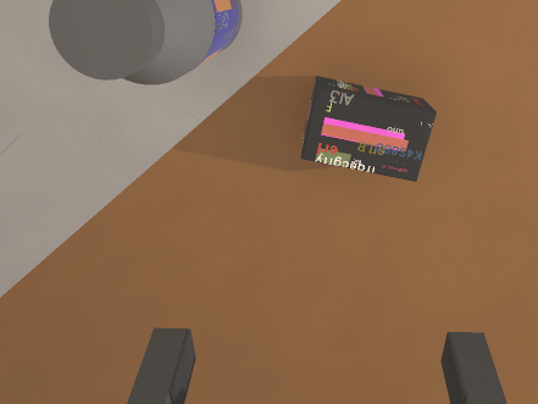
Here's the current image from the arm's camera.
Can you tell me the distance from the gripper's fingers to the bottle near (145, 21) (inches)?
4.0 in
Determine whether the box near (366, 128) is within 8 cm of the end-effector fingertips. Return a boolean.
False
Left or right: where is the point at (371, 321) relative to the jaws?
Right
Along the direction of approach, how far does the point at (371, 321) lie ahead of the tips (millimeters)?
144 mm
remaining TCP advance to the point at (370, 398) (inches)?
5.1 in
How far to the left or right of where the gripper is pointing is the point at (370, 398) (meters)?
Right 0.034 m
